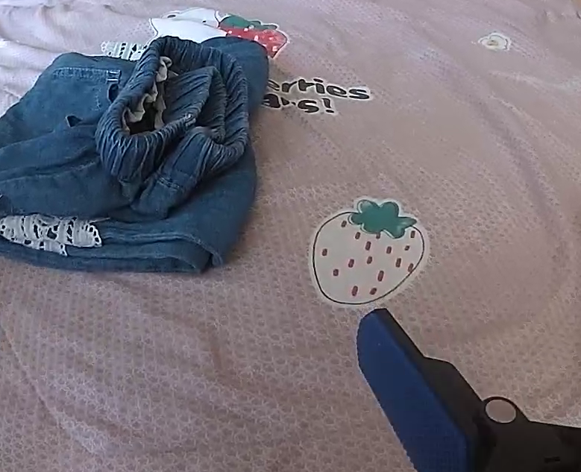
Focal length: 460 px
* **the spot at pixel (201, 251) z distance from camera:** 215 mm
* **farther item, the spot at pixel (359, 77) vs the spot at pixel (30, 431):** the spot at pixel (359, 77)
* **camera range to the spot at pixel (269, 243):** 236 mm
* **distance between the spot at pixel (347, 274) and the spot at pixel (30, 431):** 162 mm
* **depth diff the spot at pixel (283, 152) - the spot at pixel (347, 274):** 73 mm
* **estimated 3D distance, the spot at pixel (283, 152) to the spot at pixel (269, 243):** 82 mm
